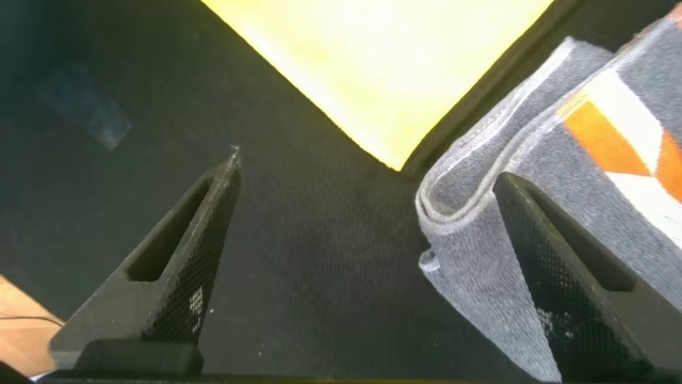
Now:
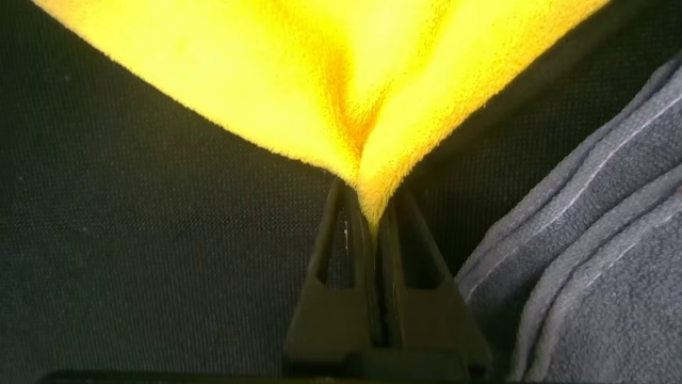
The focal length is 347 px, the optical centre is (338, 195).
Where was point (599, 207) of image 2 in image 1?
[515, 128]
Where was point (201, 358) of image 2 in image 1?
[257, 229]
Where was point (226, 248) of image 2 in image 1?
[282, 150]
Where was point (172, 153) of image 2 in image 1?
[255, 86]
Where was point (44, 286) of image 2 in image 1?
[158, 172]
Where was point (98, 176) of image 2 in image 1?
[205, 99]
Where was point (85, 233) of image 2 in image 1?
[191, 136]
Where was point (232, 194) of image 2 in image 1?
[290, 115]
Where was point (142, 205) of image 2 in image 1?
[231, 119]
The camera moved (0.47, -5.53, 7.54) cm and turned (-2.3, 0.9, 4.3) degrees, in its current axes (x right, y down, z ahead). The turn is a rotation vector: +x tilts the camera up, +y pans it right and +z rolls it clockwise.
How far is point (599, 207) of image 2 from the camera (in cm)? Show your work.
Match in image 1: (515, 128)
Lens distortion: small
Corrected for the turn = (515, 128) rotated by (2.3, -0.9, -4.3) degrees = (504, 101)
Shift in y = 101 - 207 = -106 px
Pixels from centre = 101 - 195 = -94 px
Depth = (focal length * move down - pixels from centre * move ahead) / shift = (347 * (-5.53) - (-94) * 7.54) / (-106) = (-1918.91 - (-708.76)) / (-106) = -1210.15 / (-106) = 11.4 cm
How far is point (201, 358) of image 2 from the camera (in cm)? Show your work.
Match in image 1: (257, 229)
Lens distortion: small
Corrected for the turn = (257, 229) rotated by (2.3, -0.9, -4.3) degrees = (254, 221)
Shift in y = 221 - 358 = -137 px
Pixels from centre = 221 - 195 = 26 px
Depth = (focal length * move down - pixels from centre * move ahead) / shift = (347 * (-5.53) - 26 * 7.54) / (-137) = (-1918.91 - 196.04) / (-137) = -2114.95 / (-137) = 15.4 cm
